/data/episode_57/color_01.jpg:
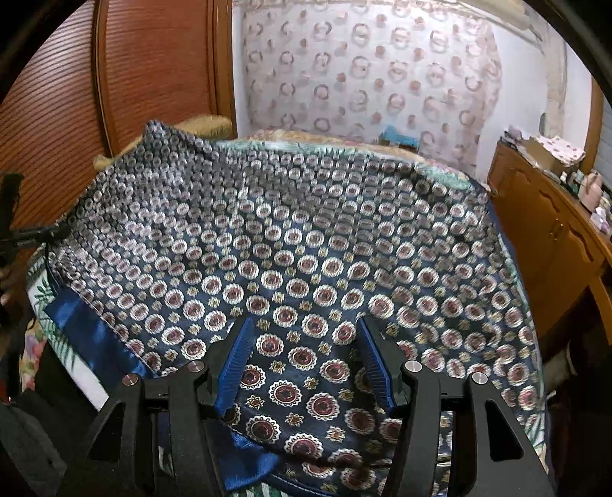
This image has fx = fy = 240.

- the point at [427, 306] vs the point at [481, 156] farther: The point at [481, 156].
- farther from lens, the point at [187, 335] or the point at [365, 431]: The point at [187, 335].
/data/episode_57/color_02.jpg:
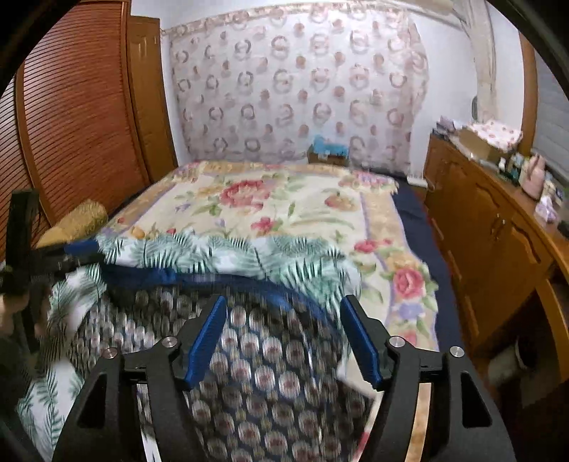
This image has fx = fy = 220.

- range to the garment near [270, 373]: 6.9 in.
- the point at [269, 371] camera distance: 6.9 in.
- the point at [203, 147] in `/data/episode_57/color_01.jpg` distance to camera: 13.1 in.
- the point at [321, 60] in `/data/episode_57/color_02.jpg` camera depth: 51.1 in.
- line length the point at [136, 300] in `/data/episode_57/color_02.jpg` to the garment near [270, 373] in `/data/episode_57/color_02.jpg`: 7.5 in.
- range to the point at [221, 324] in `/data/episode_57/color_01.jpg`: 5.9 in.
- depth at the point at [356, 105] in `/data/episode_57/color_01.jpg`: 66.3 in.
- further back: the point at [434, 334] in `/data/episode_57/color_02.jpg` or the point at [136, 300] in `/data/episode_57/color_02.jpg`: The point at [434, 334] in `/data/episode_57/color_02.jpg`.
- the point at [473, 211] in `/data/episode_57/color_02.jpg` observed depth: 36.5 in.
